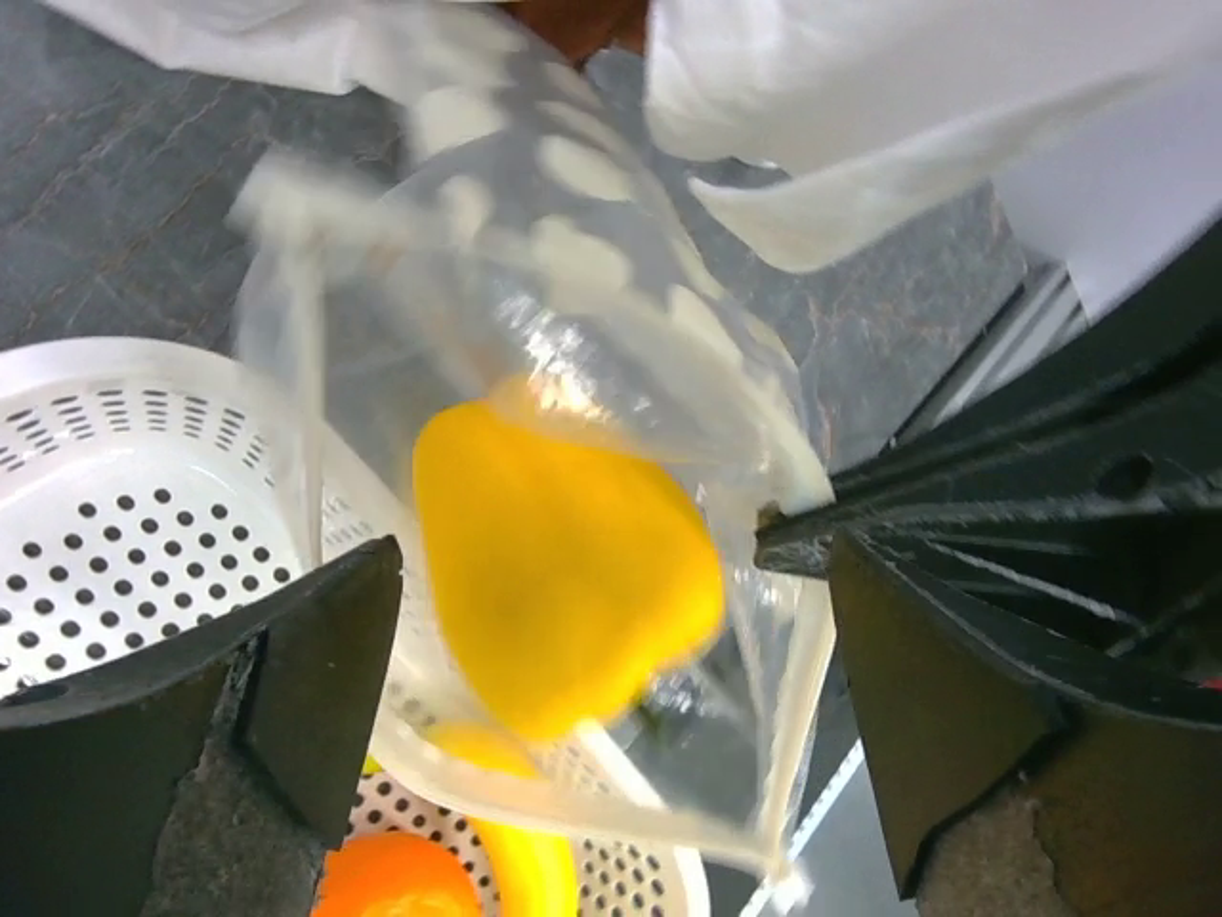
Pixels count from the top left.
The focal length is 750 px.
- estimated width of the yellow bell pepper at (x=575, y=572) (cm): 6.8
- the orange at (x=392, y=874) → the yellow bell pepper at (x=575, y=572) length (cm): 18.8
